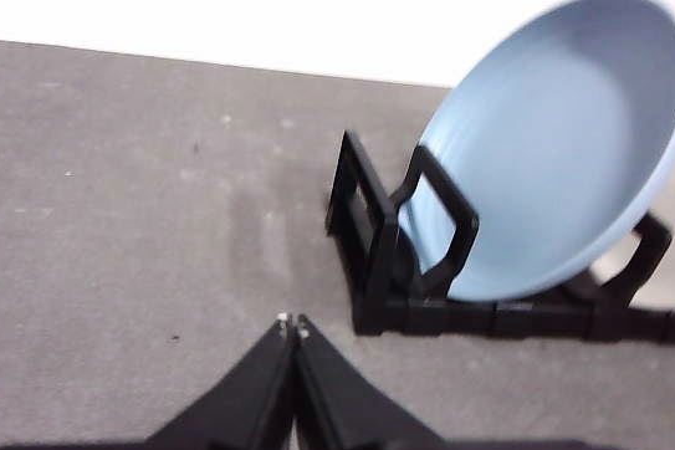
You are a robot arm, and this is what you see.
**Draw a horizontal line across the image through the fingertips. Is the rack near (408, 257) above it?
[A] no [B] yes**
[B] yes

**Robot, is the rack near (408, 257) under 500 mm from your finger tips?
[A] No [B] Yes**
[B] Yes

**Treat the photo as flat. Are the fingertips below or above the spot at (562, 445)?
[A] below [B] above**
[B] above

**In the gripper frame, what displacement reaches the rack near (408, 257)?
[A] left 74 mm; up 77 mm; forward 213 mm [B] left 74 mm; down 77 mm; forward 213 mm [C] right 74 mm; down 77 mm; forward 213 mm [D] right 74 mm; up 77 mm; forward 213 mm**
[C] right 74 mm; down 77 mm; forward 213 mm

